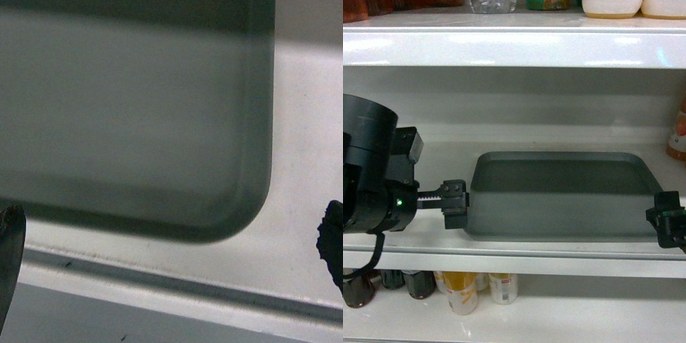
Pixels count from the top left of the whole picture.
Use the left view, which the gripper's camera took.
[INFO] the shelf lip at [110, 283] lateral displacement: left by 2.1 cm
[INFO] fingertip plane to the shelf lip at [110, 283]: 2.9 cm
